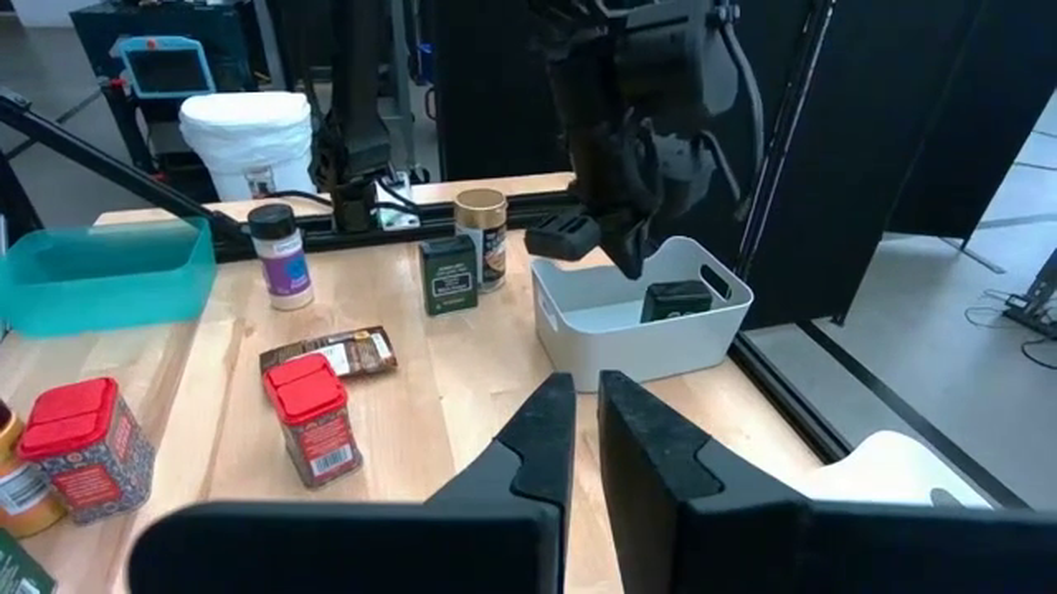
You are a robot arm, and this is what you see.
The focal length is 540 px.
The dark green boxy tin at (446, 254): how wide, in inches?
2.4 in
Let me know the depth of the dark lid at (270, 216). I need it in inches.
21.4 in
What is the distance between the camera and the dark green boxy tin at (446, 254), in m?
0.562 m
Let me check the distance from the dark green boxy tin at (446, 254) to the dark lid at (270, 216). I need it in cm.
18.3 cm
